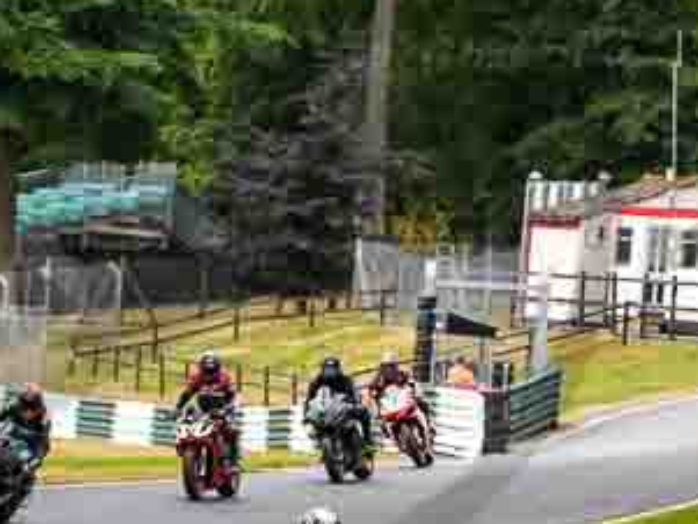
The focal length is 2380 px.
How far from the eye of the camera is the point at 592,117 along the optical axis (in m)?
63.1

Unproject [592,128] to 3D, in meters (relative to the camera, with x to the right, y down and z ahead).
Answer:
(6.44, -3.54, 63.54)

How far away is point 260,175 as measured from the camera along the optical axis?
5712cm

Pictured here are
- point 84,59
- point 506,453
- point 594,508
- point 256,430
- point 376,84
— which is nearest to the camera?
point 594,508

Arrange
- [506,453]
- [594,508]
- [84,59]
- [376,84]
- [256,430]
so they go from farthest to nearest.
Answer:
[376,84] > [84,59] > [256,430] > [506,453] > [594,508]

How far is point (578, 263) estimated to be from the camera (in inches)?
1991

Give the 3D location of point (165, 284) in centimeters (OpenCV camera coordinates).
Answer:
(-463, 56, 6023)

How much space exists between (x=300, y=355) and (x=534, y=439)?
1388 centimetres

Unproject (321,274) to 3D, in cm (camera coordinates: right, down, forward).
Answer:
(-66, 30, 5678)

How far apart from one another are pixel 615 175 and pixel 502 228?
4.34 metres

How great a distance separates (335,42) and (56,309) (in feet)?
58.8

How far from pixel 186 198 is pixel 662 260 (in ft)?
76.0

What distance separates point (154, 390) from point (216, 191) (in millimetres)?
10750

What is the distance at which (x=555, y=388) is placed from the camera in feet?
126

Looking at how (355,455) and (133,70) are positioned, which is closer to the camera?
(355,455)

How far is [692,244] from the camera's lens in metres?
49.8

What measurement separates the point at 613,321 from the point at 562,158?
659 inches

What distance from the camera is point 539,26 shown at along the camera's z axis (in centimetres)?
6497

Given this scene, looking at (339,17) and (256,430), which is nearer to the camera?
(256,430)

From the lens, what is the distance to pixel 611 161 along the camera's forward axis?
208 feet

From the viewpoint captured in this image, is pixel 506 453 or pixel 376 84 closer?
pixel 506 453

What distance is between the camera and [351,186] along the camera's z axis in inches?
2250

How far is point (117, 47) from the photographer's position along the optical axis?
170ft
